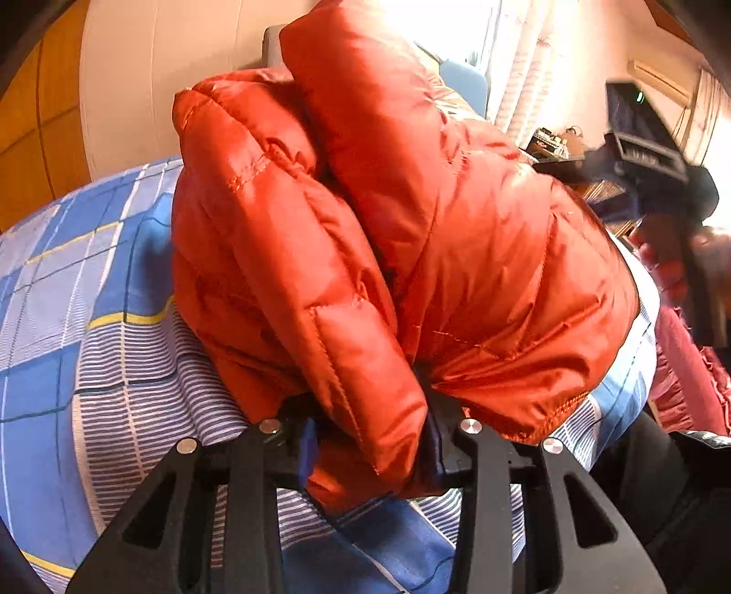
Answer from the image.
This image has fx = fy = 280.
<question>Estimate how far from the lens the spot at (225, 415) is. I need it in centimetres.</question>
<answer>About 10.3 cm from the camera.</answer>
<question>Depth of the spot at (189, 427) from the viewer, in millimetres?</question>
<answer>I'd estimate 99 mm.</answer>
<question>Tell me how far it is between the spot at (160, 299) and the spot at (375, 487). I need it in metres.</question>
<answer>Just about 0.156 m.</answer>
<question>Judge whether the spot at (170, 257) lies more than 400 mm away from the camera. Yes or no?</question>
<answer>No.</answer>
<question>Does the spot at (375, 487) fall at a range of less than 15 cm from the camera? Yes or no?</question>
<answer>Yes.</answer>
